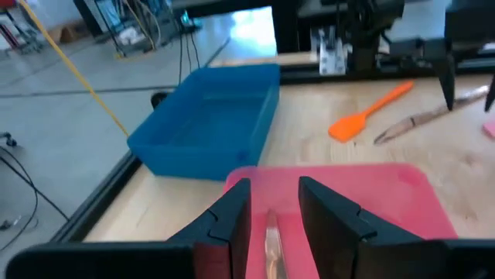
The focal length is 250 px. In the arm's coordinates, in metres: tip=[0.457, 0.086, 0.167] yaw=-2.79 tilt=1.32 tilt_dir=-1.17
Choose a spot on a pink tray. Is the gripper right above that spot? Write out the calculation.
Pink tray: at (389, 187)
Going straight down, the gripper lands: below the image
Gap right in the image: about 0.113 m
Gap up in the image: about 0.105 m
Image right, in the arm's axes = (cos(yaw), sin(yaw)) = (cos(-2.79), sin(-2.79)) = (-0.939, -0.344)
Image up, in the arm's axes = (-sin(yaw), cos(yaw)) = (0.344, -0.939)
Move = gap right * image right + gap up * image up = 0.113 * (-0.939, -0.344) + 0.105 * (0.344, -0.939) = (-0.070, -0.137) m
Goal = tip + move = (0.457, 0.086) + (-0.070, -0.137) = (0.387, -0.051) m
Distance to move = sqrt((-0.070)^2 + (-0.137)^2) = 0.154 m
Lined up (within 0.02 m)? 0.154 >= 0.02, so no
